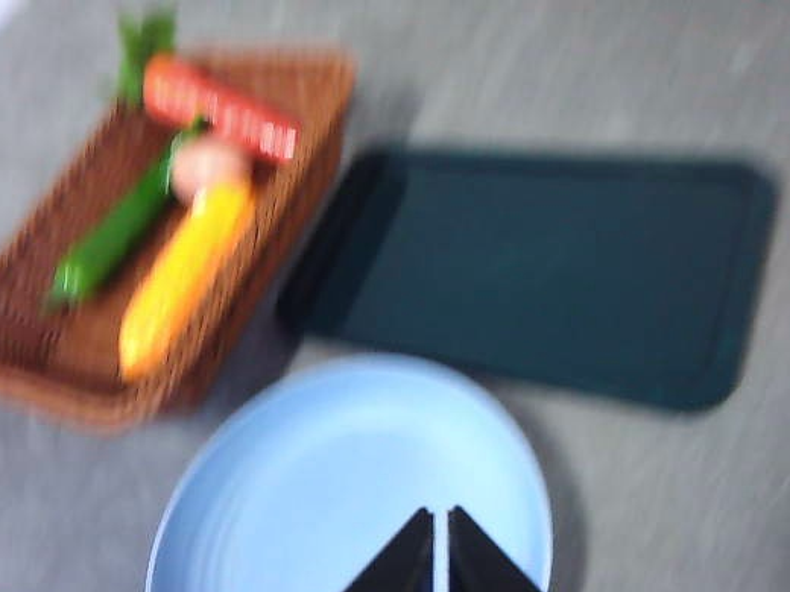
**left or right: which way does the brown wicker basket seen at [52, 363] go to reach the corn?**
right

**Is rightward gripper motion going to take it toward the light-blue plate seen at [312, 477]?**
no

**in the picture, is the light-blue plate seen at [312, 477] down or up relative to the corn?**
down

